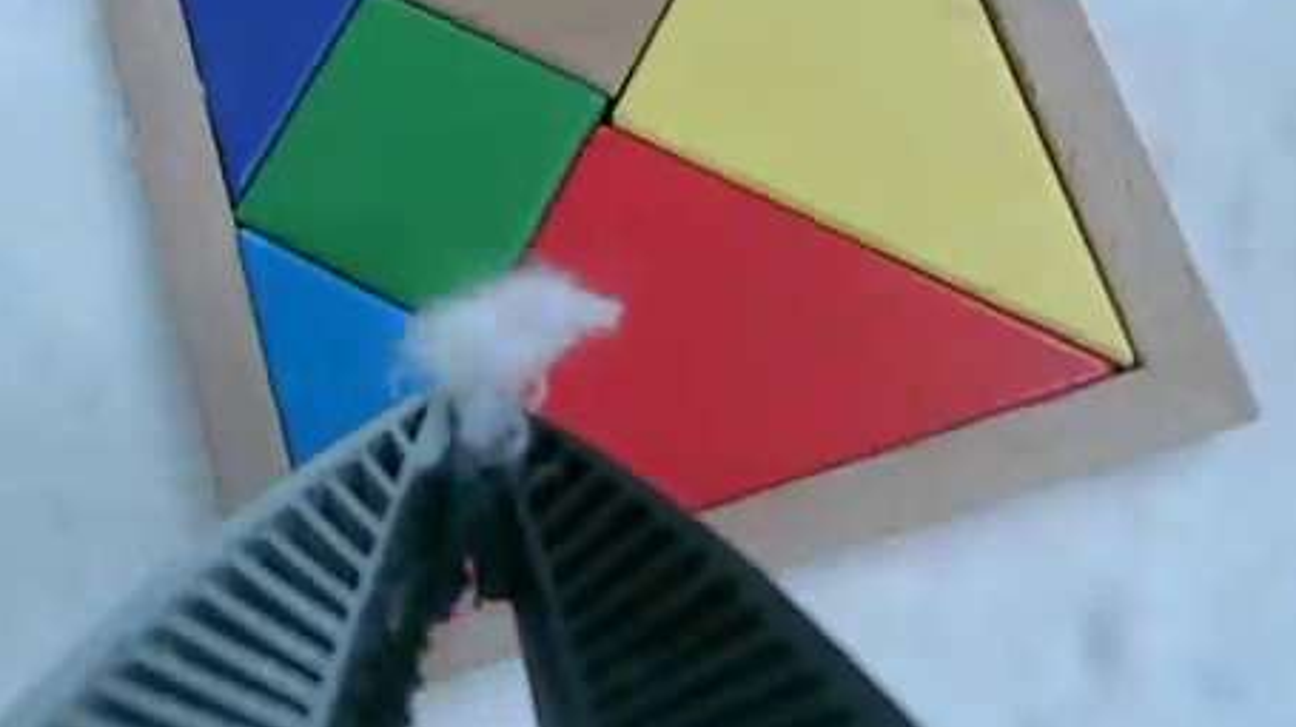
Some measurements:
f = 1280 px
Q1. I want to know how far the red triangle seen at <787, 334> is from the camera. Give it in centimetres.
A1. Looks like 15.6 cm.

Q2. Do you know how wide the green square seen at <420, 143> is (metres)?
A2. I'd estimate 0.035 m.

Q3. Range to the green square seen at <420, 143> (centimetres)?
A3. Depth: 16.5 cm.

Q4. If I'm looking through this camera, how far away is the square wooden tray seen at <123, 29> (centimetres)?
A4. Maybe 17.7 cm.

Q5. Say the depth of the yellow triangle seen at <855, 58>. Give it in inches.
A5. Approximately 6.5 in.

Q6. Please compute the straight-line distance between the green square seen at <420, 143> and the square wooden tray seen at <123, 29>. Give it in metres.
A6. Looks like 0.046 m.

